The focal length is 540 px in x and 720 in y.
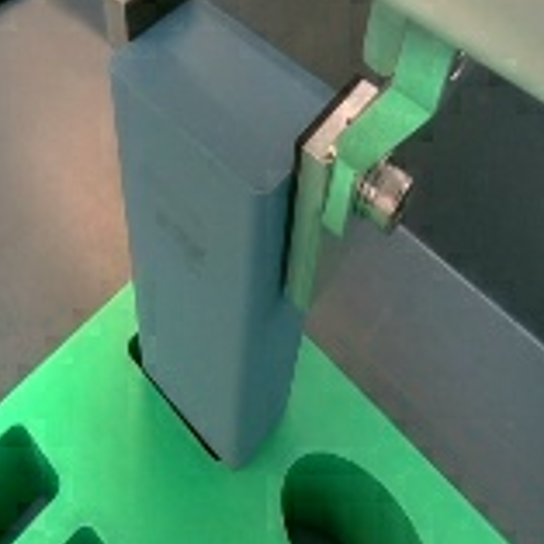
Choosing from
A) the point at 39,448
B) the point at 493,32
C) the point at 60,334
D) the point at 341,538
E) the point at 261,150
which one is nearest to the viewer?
the point at 493,32

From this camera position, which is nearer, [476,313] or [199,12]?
[199,12]

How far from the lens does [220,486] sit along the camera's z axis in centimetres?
18.1

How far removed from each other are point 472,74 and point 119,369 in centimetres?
19.7

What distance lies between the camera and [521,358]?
29.3cm

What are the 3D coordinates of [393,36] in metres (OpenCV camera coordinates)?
(0.022, -0.032, 0.105)

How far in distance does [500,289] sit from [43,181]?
258 millimetres

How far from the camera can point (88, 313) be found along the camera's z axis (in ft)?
0.866

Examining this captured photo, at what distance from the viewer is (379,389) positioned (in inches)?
10.62

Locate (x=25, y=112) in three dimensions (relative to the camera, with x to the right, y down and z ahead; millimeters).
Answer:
(-156, -76, 329)

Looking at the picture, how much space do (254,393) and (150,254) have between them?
43 millimetres

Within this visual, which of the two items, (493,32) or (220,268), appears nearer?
(493,32)

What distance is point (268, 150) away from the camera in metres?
0.114

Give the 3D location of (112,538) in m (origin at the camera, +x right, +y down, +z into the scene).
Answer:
(-0.051, 0.064, 0.166)

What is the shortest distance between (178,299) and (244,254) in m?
0.037

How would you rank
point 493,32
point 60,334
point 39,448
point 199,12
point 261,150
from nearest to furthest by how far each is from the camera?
1. point 493,32
2. point 261,150
3. point 199,12
4. point 39,448
5. point 60,334

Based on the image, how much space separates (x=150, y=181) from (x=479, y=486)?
19.5cm

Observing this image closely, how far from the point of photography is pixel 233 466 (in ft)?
0.594

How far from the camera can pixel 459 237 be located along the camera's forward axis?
308 mm

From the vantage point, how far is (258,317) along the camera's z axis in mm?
135

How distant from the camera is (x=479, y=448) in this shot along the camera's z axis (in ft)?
0.861

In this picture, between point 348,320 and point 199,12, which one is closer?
point 199,12

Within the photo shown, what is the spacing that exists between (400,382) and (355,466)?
0.284 ft
